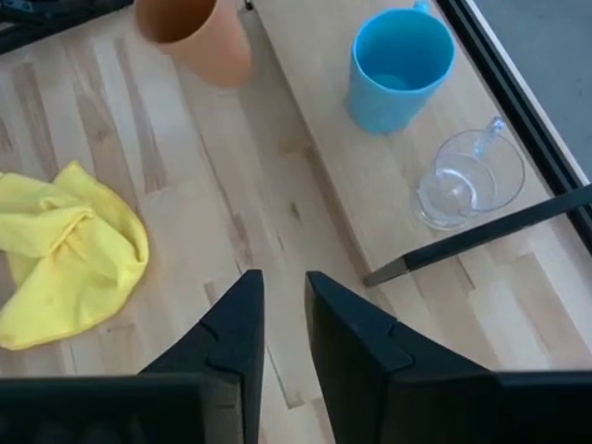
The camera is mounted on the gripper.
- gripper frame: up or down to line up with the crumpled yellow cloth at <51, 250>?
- It's down in the gripper's frame.
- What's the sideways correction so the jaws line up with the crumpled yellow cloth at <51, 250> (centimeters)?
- Best guess: 24.2 centimeters to the left.
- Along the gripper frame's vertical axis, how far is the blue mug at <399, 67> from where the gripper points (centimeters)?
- You'd move 5.5 centimeters up.
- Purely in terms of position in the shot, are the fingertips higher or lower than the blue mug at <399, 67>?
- In the shot, the fingertips appear lower than the blue mug at <399, 67>.
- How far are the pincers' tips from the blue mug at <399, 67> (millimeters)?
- It's 395 millimeters.
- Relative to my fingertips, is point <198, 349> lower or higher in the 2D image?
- In the 2D image, point <198, 349> appears lower than the fingertips.
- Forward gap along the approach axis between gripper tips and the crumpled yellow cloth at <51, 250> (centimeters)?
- Approximately 32.5 centimeters.
